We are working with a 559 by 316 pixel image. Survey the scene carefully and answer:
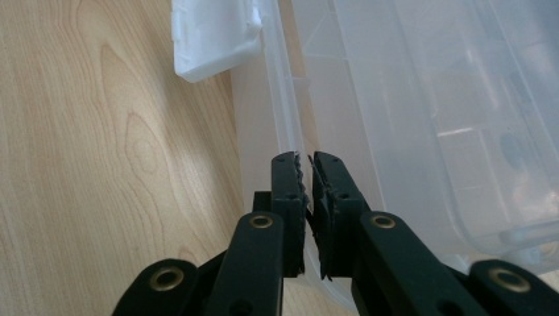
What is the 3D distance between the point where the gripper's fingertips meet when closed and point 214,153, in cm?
11.0

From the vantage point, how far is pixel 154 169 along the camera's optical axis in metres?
0.189

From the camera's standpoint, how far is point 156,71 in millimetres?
211

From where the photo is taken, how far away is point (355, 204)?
76 millimetres

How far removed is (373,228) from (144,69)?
0.663ft

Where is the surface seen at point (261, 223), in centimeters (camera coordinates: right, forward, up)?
(-0.4, 7.2, -1.6)

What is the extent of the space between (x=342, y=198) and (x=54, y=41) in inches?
8.74

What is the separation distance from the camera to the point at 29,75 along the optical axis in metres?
0.180

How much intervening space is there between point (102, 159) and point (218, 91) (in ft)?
0.309

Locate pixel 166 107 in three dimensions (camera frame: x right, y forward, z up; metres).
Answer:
(-0.080, 0.205, 0.036)

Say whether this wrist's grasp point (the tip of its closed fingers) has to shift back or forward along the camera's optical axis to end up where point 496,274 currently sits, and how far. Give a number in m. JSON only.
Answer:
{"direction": "back", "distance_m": 0.056}

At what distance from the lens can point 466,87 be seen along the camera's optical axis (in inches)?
10.49

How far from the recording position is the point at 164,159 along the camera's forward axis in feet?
0.632

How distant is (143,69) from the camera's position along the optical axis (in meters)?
0.208

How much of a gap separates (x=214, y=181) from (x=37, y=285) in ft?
0.356

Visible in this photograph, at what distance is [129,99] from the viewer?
0.647 feet

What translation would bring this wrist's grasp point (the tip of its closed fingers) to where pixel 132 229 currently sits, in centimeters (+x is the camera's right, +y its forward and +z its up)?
(-9.8, 6.1, -3.7)

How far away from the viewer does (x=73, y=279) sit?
0.155 meters

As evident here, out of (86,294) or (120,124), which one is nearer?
(86,294)

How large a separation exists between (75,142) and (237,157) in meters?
0.103

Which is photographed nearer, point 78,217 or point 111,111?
point 78,217

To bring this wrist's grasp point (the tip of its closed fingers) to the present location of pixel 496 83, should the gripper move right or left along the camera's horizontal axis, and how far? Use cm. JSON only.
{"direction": "right", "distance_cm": 19.8}

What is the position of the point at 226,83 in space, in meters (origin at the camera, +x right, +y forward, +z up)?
(-0.042, 0.229, 0.059)

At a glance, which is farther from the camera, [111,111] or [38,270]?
[111,111]
